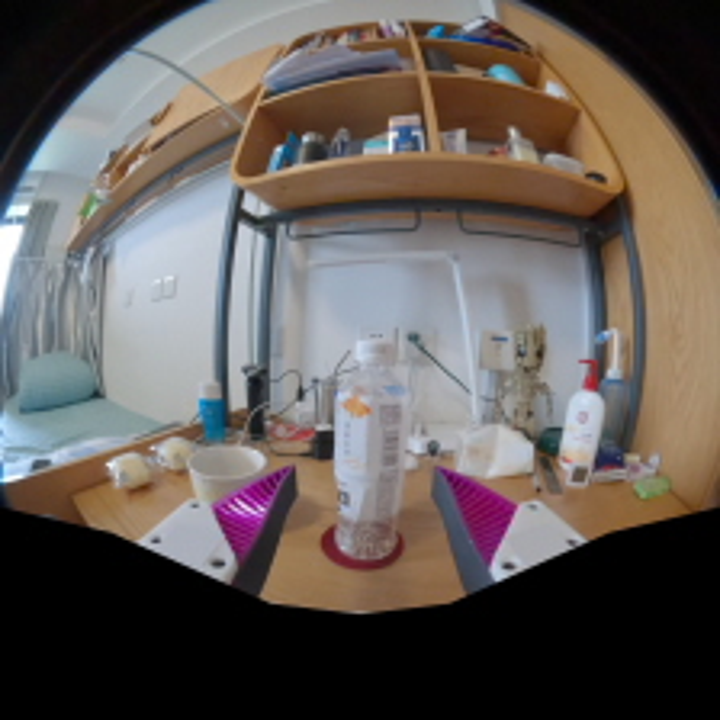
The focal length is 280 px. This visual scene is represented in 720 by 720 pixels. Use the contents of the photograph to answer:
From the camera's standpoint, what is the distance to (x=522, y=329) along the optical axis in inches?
18.01

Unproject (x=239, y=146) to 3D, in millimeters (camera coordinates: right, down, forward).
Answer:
(-280, -486, 452)

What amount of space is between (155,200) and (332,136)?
911 millimetres

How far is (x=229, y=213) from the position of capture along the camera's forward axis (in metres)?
0.53

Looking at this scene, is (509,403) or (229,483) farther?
(509,403)

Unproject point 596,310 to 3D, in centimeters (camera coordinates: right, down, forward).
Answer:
(57.5, -11.8, 49.4)

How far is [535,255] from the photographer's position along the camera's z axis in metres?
0.56

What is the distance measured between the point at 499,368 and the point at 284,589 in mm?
572

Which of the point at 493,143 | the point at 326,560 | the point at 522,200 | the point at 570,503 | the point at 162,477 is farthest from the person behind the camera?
the point at 493,143

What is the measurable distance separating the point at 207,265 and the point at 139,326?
508 mm

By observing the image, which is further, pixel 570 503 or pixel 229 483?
pixel 570 503

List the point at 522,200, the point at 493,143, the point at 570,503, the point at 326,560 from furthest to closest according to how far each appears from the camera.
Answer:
the point at 493,143 → the point at 522,200 → the point at 570,503 → the point at 326,560

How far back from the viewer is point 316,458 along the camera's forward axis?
1.581 ft

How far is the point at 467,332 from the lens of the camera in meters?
0.56

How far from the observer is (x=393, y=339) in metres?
0.66

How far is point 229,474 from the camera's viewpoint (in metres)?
0.30

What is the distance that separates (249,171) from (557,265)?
2.529 ft

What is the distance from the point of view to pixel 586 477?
0.30 m

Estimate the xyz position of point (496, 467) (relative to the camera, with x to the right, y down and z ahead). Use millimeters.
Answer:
(223, 181, 401)

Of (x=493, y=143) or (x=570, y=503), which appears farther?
(x=493, y=143)

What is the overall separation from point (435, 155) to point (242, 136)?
456 mm

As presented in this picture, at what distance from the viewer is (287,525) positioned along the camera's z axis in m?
0.28

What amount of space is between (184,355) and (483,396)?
0.97 meters
